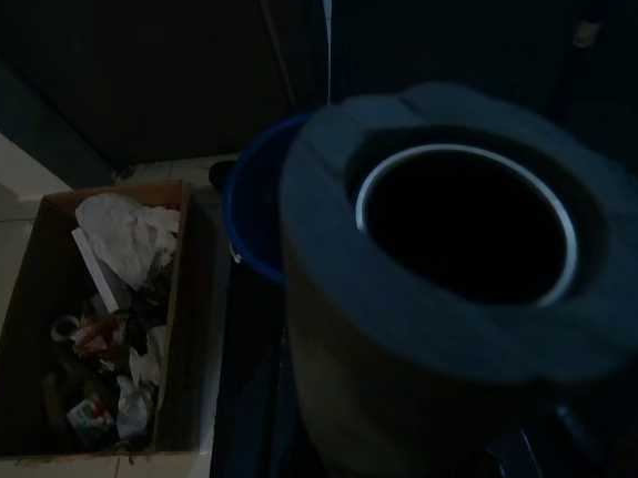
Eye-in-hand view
distance from the surface at x=235, y=57 to the surface at x=143, y=296 in cm? Number only. 44.7
Guess how far the surface at x=235, y=57 is from the lens. [cm] Number only. 73.6
Which would the camera see as farther away: the surface at x=206, y=161 or the surface at x=180, y=213? surface at x=206, y=161
Which is farther out, the surface at x=438, y=93 or the surface at x=60, y=244? surface at x=60, y=244
camera to the surface at x=104, y=226 distance pls
[cm] Number only. 80.8
The surface at x=143, y=296 — depth in cm? Number only. 81.6
How far from the surface at x=180, y=213 is the surface at x=60, y=244 in cm? Number only. 27.7
Please determine how far apart the surface at x=438, y=93 and the surface at x=206, y=161 are. [cm] Number only. 97.5
